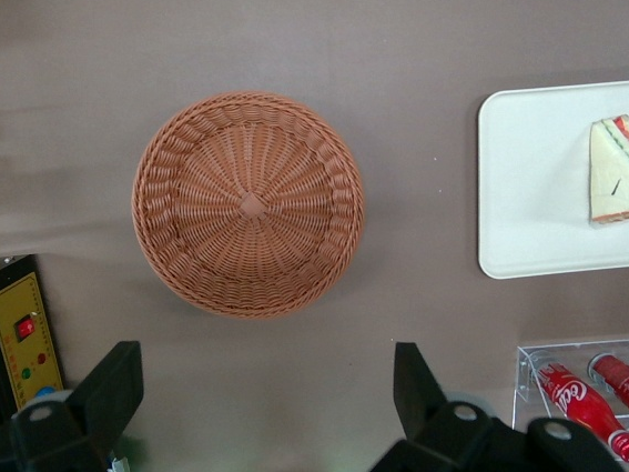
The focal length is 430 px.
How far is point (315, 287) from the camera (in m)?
0.571
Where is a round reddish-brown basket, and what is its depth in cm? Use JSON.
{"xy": [247, 203], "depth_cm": 58.7}
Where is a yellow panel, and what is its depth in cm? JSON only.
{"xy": [23, 340], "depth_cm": 55.1}
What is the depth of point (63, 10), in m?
0.543
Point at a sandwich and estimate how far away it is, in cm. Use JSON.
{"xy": [621, 171], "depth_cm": 55.2}
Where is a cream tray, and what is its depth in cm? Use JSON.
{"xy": [524, 183], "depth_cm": 60.5}
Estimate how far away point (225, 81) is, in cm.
56.6
